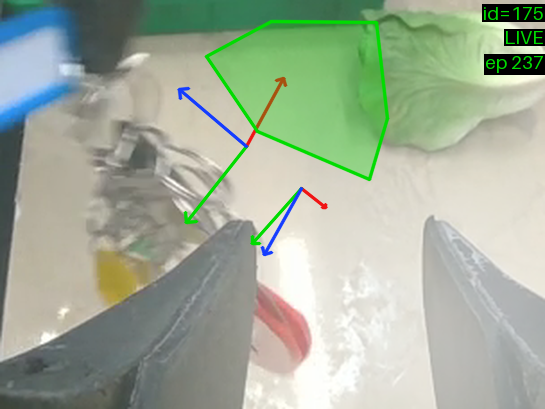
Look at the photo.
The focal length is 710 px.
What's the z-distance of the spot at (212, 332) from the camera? 10.2 centimeters
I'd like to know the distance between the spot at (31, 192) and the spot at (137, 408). 55.6 centimeters
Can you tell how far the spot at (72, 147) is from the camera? 61.8 centimeters
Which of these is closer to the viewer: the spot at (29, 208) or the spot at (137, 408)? the spot at (137, 408)
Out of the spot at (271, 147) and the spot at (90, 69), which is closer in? the spot at (90, 69)
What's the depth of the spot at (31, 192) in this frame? 59.3 centimeters
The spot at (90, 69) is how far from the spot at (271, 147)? 45.2 centimeters
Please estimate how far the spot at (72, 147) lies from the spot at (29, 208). 6.6 centimeters
